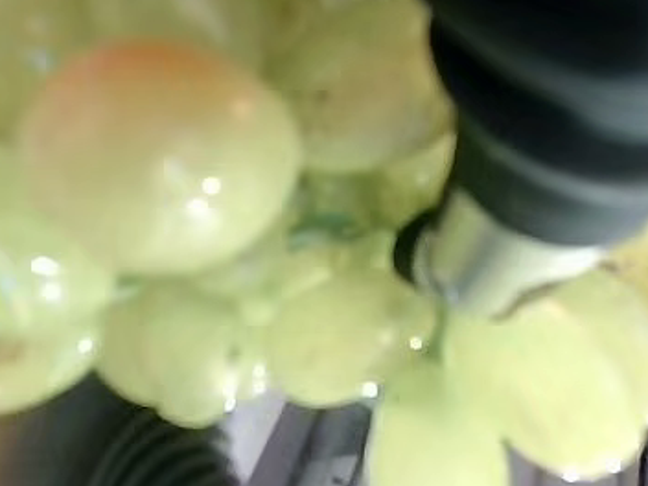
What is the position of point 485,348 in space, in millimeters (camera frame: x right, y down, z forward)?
(30, 20, 112)

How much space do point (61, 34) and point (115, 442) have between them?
0.136m

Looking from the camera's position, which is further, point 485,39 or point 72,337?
point 72,337

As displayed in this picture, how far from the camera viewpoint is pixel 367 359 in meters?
0.119

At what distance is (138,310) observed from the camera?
0.379ft

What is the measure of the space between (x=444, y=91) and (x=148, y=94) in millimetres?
34

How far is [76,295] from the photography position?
0.271 feet

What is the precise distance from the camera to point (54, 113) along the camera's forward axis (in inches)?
2.67

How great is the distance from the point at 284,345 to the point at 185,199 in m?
0.061

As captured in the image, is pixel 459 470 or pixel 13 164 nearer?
pixel 13 164

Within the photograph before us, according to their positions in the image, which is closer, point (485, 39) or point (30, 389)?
point (485, 39)

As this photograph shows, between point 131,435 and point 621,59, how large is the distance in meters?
0.168

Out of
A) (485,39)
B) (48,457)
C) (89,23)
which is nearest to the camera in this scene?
(485,39)

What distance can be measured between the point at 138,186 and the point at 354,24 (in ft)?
0.128

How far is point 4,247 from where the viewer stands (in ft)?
0.250

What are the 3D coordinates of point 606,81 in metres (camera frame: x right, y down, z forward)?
(0.023, -0.013, 0.048)

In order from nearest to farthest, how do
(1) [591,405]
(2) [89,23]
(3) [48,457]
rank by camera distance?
(2) [89,23] → (1) [591,405] → (3) [48,457]

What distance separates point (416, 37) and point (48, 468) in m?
0.166

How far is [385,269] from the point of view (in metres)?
0.118

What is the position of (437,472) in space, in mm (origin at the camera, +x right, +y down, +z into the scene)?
(22, 44, 116)

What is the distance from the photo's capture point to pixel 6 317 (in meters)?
0.080

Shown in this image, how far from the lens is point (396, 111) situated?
81mm

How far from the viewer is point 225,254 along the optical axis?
0.253 ft
